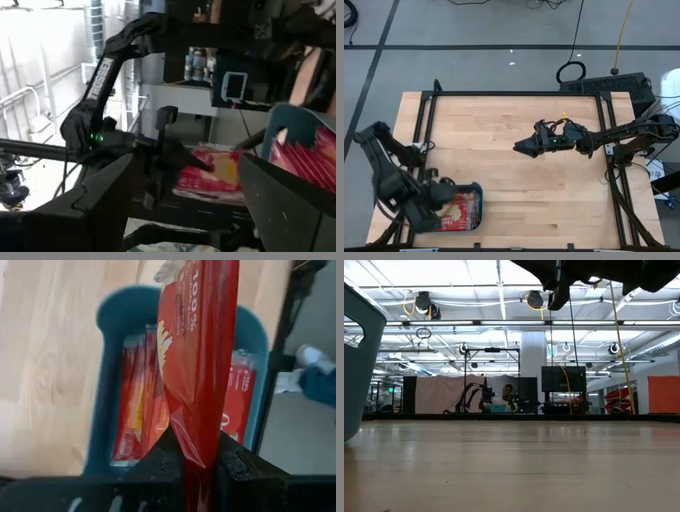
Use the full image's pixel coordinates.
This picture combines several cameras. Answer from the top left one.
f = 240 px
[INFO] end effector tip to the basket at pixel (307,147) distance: 42 centimetres
